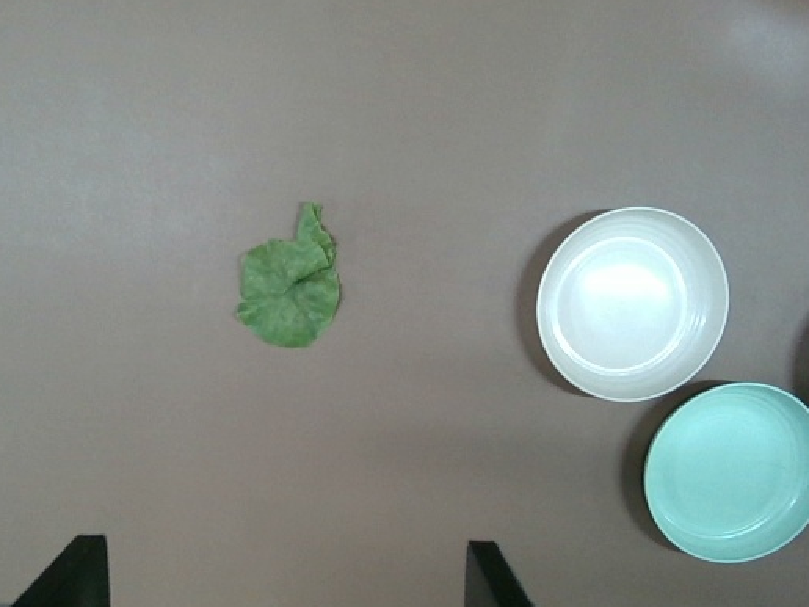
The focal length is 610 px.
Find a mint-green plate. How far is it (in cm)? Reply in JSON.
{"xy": [734, 466], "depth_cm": 65.1}
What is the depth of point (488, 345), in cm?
63.8
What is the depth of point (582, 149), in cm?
61.5
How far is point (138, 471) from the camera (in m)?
0.647
